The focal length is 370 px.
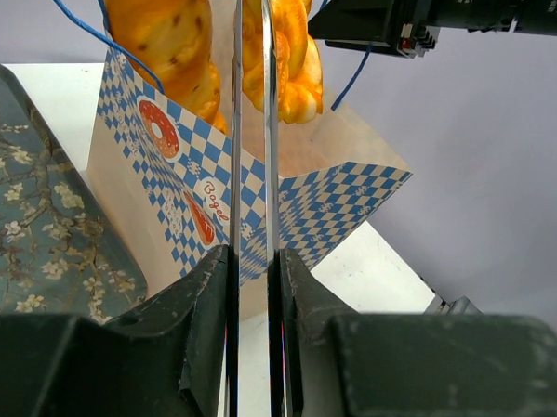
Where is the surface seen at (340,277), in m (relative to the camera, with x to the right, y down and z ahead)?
(0.102, 0.113, 0.598)

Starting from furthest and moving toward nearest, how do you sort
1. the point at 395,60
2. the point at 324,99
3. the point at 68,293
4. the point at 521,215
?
the point at 395,60, the point at 521,215, the point at 68,293, the point at 324,99

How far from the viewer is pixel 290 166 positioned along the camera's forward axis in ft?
1.268

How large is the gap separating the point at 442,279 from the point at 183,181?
0.624m

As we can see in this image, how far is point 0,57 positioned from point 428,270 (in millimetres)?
831

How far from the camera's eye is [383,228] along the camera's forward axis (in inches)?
30.38

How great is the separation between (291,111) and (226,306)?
13.7 cm

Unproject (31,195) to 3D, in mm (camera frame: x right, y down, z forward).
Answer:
(-297, -16, 427)

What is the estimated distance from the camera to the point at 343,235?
0.369m

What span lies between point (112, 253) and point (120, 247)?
0.035ft

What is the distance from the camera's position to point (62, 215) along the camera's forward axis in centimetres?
43.0

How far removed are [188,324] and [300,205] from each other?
20.1 centimetres

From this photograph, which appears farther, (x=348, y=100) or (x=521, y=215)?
(x=348, y=100)

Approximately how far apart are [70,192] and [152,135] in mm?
252

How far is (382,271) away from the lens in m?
0.656

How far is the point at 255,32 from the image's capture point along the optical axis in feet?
0.637

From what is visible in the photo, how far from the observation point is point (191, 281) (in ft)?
0.340

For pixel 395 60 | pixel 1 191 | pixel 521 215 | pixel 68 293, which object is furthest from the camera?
pixel 395 60

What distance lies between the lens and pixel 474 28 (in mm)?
279

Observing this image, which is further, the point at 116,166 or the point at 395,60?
the point at 395,60

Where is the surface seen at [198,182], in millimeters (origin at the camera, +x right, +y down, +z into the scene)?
(-58, -19, 262)

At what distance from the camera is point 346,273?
609mm

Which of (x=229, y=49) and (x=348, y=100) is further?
(x=348, y=100)
